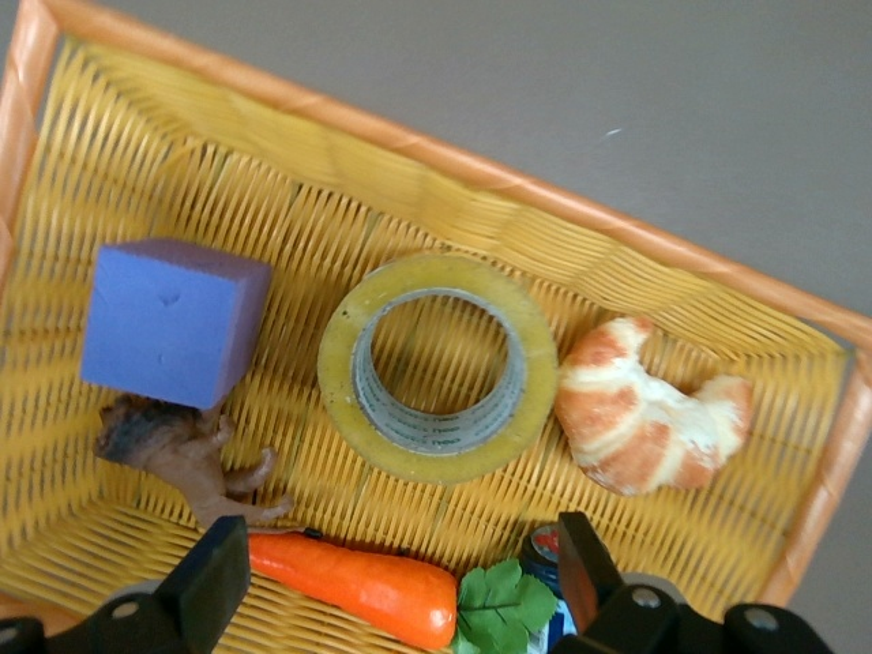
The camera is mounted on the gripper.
As viewed by the camera, the tape at x=439, y=369 sits, relative to the gripper fingers, on the right.
to line up with the gripper, the carrot at x=356, y=582 should go in the frame to the right.
Toward the carrot at x=356, y=582, the tape at x=439, y=369 must move in the image in this vertical direction: down.
